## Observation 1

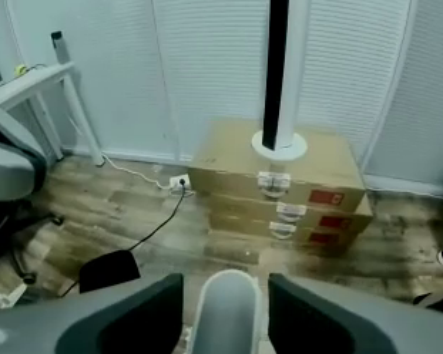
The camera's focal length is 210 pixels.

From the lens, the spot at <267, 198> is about eighty-six centimetres away.
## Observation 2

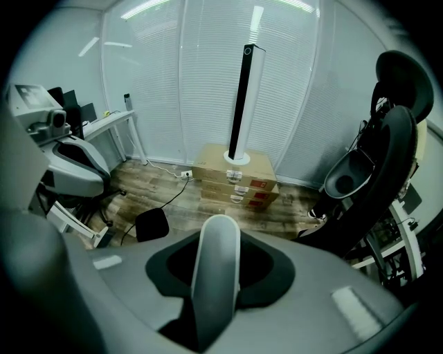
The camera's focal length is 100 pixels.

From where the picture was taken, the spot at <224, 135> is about one hundred six centimetres away.
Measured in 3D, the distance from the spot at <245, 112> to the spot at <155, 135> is one hundred eleven centimetres.
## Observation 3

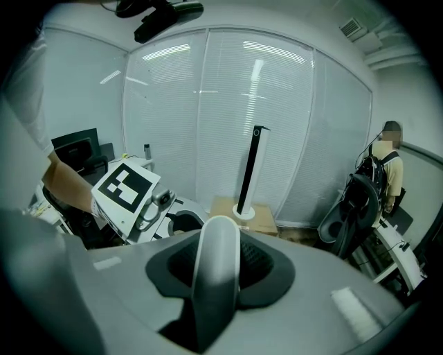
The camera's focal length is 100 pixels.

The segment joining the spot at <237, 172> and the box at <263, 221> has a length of sixty centimetres.
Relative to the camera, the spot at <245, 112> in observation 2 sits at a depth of sixty-three centimetres.
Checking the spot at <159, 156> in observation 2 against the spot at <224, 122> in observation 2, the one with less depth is the spot at <224, 122> in observation 2.
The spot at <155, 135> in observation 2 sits one hundred thirteen centimetres from the camera.
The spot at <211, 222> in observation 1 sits one hundred six centimetres from the camera.
